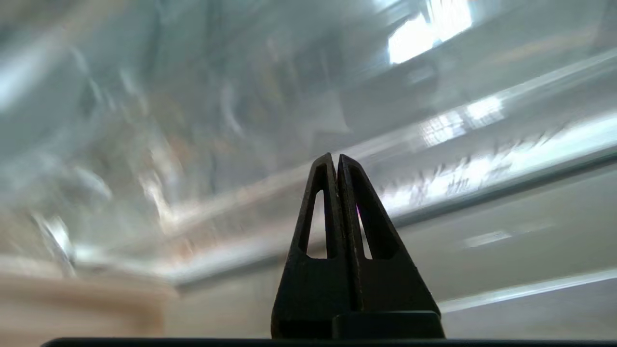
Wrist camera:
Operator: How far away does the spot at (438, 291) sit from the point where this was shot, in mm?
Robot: 206 mm.
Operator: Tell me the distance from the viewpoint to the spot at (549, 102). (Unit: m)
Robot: 0.186 m.
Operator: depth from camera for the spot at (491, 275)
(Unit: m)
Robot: 0.197 m.
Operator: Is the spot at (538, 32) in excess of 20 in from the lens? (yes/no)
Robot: No.
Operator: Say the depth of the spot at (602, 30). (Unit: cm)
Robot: 16.8 cm.
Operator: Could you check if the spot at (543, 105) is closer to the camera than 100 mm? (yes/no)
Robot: No.
